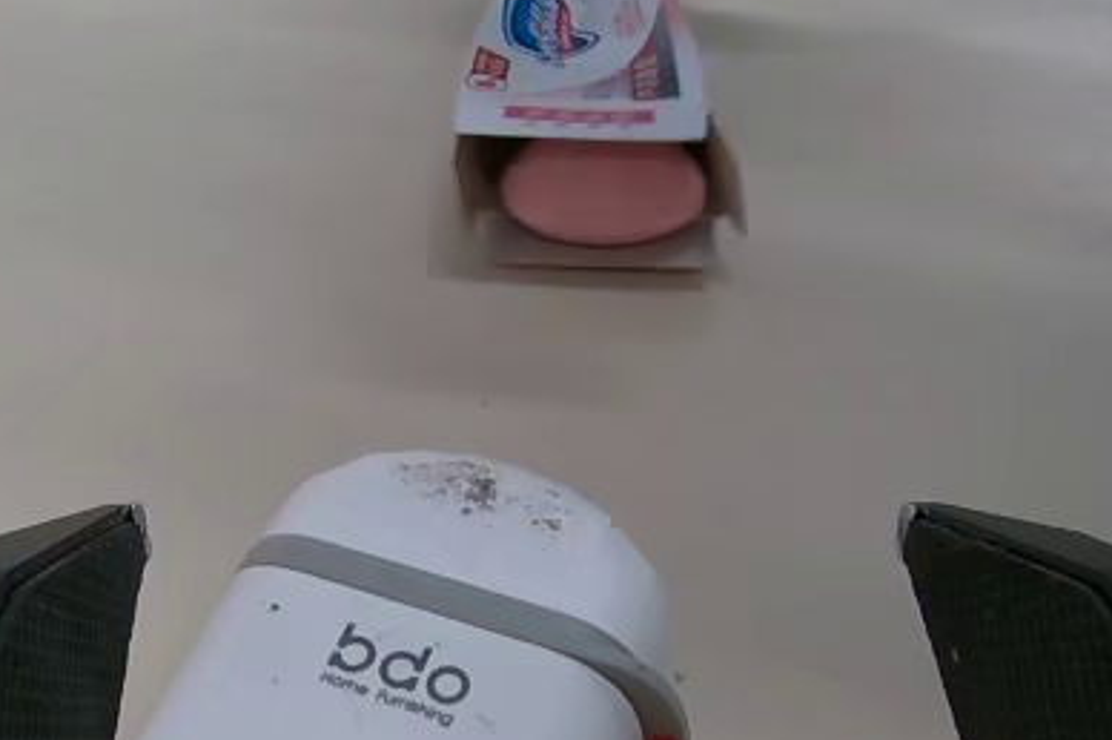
<question>0.052 metres of clearance, enough for the pink soap bar?
[1] No
[2] Yes</question>
<answer>2</answer>
<question>Compute the real length of the pink soap bar.
[1] 0.030 metres
[2] 0.079 metres
[3] 0.048 metres</question>
<answer>3</answer>
